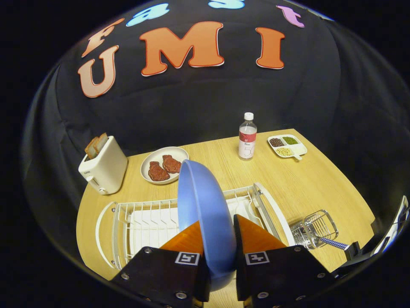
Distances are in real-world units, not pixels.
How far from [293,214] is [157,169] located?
18.45 inches

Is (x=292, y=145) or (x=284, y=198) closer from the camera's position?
(x=284, y=198)

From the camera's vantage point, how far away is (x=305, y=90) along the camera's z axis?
52.6 cm

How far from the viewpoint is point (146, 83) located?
0.488 metres

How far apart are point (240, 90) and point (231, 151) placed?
0.317 meters

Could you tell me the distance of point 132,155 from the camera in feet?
2.380

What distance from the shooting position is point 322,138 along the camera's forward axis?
0.731 metres

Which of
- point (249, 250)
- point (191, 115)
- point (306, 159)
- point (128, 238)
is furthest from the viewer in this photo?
point (191, 115)

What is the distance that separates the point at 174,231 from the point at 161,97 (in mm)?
569

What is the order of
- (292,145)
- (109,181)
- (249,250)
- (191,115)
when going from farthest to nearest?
1. (191,115)
2. (292,145)
3. (109,181)
4. (249,250)

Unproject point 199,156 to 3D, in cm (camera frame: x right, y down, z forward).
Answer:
(-2.0, 1.0, 54.8)

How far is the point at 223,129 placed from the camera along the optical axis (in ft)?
2.221

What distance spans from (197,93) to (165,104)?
0.479 ft

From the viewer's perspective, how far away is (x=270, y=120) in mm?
656

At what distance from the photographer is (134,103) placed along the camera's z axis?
1.776ft

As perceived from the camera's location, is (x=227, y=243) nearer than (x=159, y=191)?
Yes

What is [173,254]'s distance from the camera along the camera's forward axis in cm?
6.2

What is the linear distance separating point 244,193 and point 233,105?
1.458 feet

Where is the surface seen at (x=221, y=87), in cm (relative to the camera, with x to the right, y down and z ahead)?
(6.2, -32.6, 53.6)

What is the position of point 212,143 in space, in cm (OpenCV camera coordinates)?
(3.4, -5.0, 60.8)

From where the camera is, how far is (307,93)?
54.0 centimetres

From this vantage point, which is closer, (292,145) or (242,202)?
(242,202)

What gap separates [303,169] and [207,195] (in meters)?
0.457
